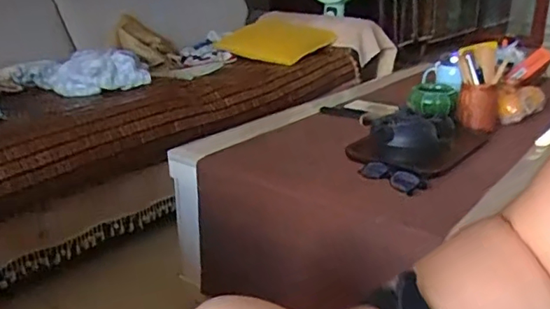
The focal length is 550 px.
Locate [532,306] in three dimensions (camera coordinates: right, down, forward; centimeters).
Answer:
(15.2, 9.0, 32.3)

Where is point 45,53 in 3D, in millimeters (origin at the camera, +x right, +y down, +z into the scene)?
(-977, -430, 2327)

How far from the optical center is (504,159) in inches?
41.95

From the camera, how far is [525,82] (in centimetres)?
137.8

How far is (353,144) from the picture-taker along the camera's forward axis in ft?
3.44

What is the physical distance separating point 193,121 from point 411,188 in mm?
813

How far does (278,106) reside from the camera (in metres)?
1.78

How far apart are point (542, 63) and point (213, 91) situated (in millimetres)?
909

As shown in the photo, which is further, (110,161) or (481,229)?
(110,161)

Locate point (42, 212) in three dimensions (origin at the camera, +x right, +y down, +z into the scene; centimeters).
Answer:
(-53.7, 13.5, 126.4)

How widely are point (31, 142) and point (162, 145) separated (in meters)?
0.35

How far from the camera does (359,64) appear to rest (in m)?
2.23

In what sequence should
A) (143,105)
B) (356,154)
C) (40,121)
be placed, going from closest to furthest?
(356,154) < (40,121) < (143,105)

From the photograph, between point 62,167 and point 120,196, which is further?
point 120,196

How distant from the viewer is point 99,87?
155.1cm

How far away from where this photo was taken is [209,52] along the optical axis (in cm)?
209.3

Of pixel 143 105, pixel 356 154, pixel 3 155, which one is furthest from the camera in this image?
pixel 143 105

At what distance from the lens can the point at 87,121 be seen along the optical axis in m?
1.36

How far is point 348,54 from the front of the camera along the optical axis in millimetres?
2203

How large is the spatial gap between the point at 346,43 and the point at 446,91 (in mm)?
1014

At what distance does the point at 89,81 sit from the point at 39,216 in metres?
0.45

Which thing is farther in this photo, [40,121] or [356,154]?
[40,121]

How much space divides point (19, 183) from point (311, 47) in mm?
1314
